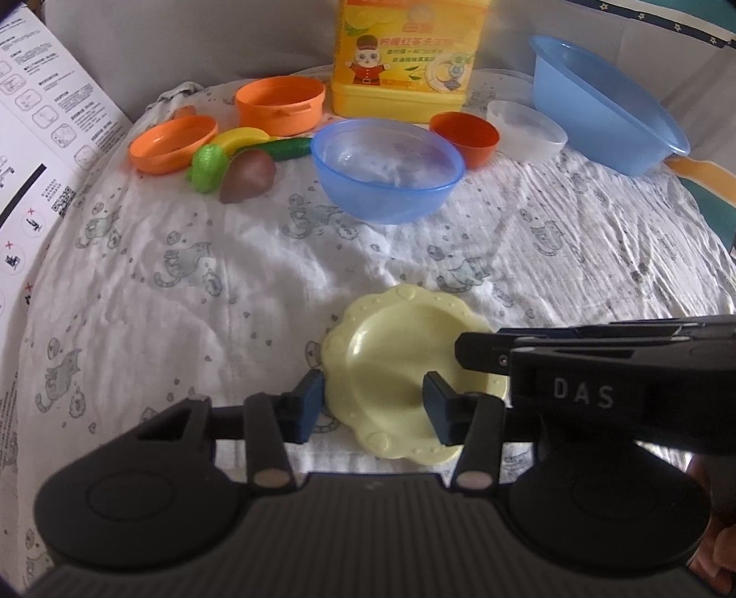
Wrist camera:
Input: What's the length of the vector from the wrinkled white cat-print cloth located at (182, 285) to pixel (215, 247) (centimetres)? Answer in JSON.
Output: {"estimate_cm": 3.6}
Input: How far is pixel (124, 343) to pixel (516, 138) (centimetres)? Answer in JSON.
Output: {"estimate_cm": 36.6}
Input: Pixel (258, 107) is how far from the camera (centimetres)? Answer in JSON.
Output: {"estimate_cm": 26.9}
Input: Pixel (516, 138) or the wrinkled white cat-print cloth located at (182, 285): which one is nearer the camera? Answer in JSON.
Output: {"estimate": "wrinkled white cat-print cloth located at (182, 285)"}
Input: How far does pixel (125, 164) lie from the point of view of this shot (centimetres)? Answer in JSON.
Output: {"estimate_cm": 26.5}
